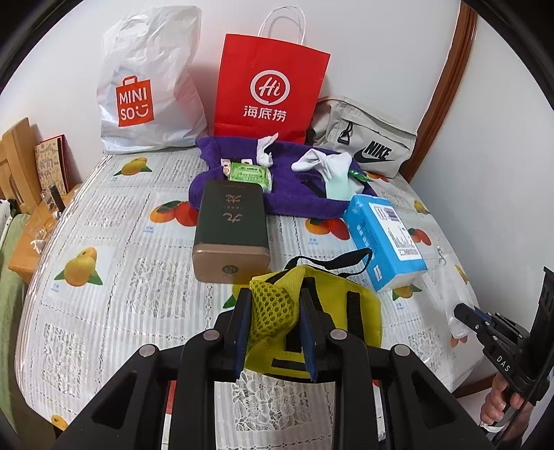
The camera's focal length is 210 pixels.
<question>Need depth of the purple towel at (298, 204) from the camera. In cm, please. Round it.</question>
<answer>approx. 33 cm</answer>
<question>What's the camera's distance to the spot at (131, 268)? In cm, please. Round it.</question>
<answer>approx. 22 cm</answer>
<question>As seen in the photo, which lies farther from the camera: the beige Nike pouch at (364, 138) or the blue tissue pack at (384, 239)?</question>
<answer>the beige Nike pouch</answer>
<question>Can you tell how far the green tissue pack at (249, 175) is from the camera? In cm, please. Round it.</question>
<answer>approx. 34 cm</answer>
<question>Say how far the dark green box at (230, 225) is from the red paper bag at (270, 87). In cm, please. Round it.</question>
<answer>approx. 35 cm</answer>
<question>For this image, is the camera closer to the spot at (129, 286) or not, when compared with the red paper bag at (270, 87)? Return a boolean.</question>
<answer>true</answer>
